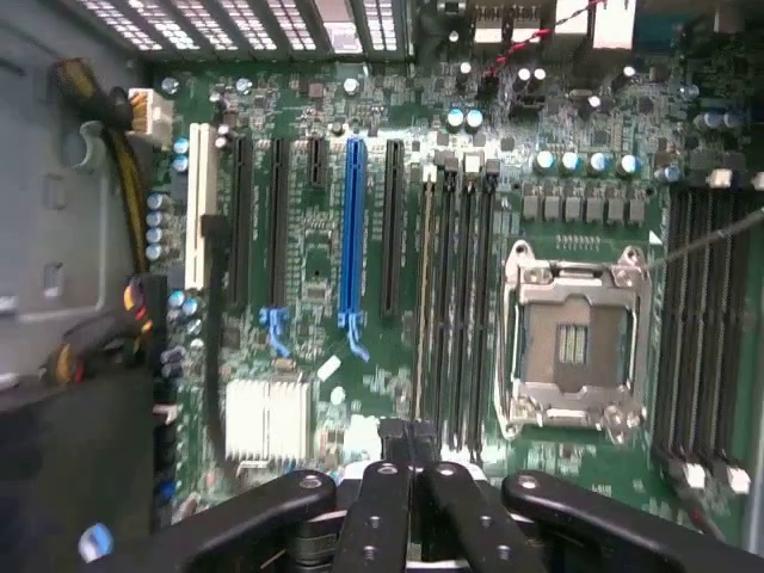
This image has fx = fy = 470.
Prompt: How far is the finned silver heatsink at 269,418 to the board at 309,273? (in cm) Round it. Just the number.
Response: 8

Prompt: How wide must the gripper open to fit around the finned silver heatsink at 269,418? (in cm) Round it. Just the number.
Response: 4

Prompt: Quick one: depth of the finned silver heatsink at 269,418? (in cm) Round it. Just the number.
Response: 25

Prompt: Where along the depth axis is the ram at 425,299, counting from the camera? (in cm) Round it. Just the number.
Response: 25

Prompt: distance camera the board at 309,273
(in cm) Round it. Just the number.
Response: 25

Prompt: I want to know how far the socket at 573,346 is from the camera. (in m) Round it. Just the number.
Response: 0.24

